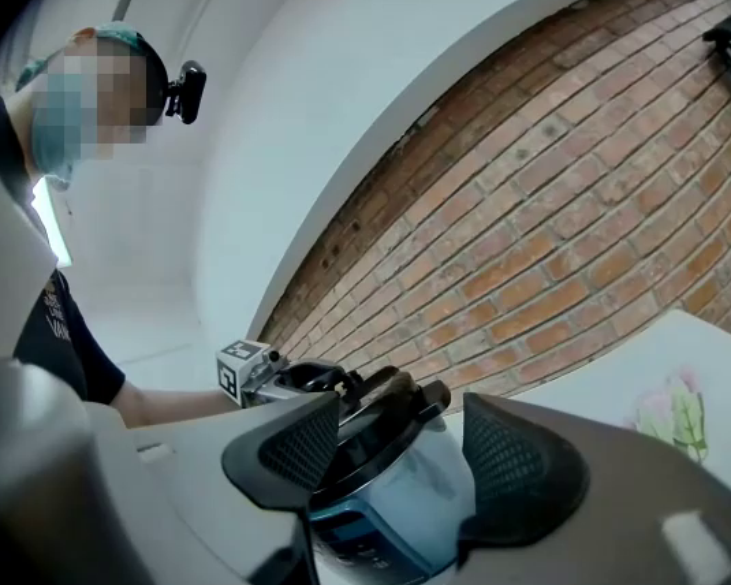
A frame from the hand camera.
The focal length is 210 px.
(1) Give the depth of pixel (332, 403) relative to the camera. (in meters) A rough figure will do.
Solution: Roughly 0.09 meters from the viewpoint.
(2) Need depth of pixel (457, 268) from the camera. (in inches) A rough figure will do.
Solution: Roughly 18 inches from the viewpoint.
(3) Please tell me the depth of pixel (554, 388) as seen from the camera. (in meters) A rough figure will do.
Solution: The depth is 0.30 meters.
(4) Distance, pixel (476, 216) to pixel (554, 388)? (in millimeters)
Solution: I get 418 millimeters.
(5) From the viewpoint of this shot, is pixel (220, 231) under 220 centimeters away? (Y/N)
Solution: Y
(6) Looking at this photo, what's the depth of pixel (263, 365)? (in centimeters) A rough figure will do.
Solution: About 31 centimeters.
